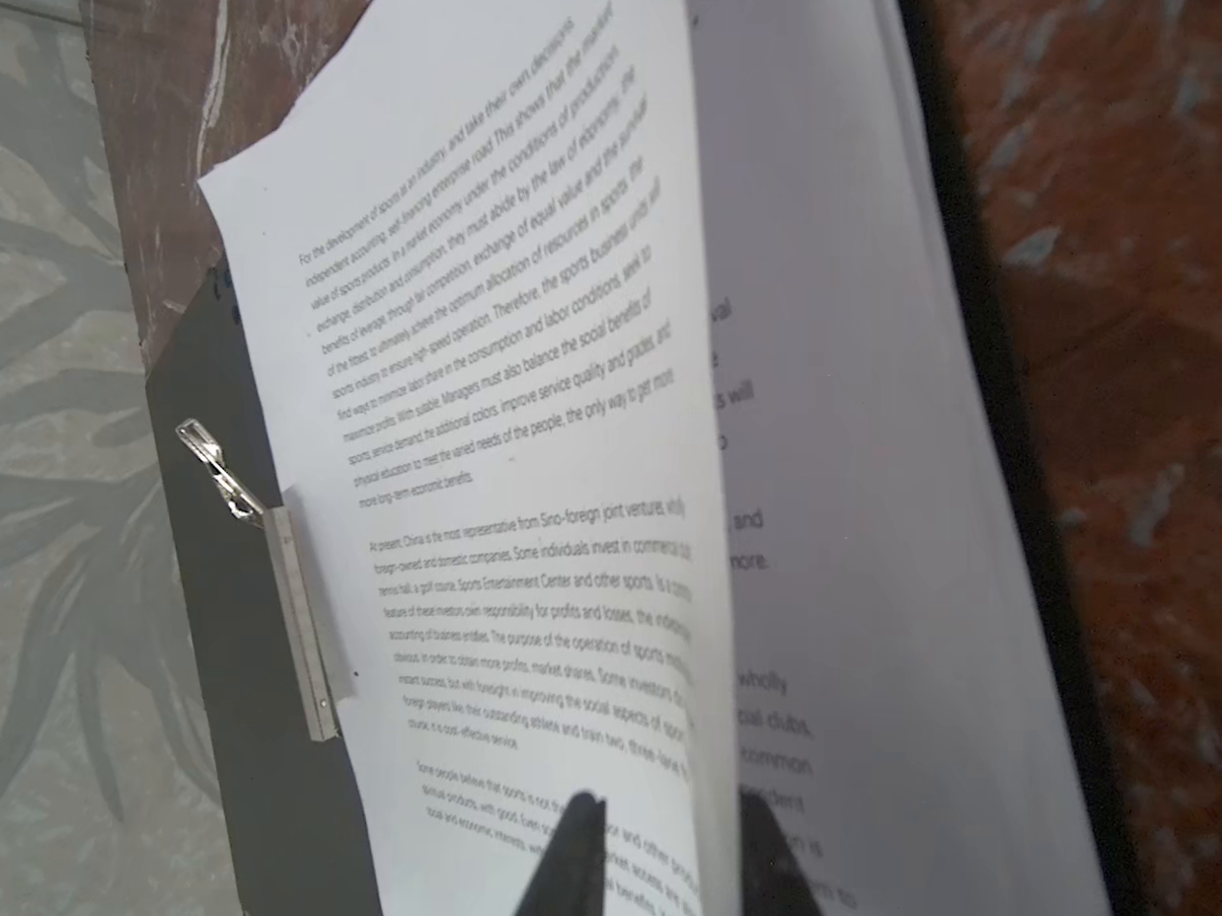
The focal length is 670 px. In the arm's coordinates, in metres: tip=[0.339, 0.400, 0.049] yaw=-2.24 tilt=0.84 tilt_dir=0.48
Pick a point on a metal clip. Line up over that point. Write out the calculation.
Metal clip: at (317, 731)
Where the gripper would land: (758, 745)
Error right in the picture ≈ -0.146 m
Error up in the picture ≈ -0.049 m (measured in the arm's xy plane; from this camera angle, the point appears above the landing spot)
Picture right, in the arm's axes = (cos(yaw), sin(yaw)) = (cos(-2.24), sin(-2.24)) = (-0.620, -0.784)
Picture up, in the arm's axes = (-sin(yaw), cos(yaw)) = (0.784, -0.620)
Move = error right × picture right + error up × picture up = -0.146 × (-0.620, -0.784) + (-0.049) × (0.784, -0.620) = (0.052, 0.145) m
Goal = tip + move = (0.339, 0.400) + (0.052, 0.145) = (0.391, 0.545) m
Length of the move = √(0.052² + 0.145²) = 0.154 m
Lined up already (within 0.02 m)? 0.154 ≥ 0.02, so no
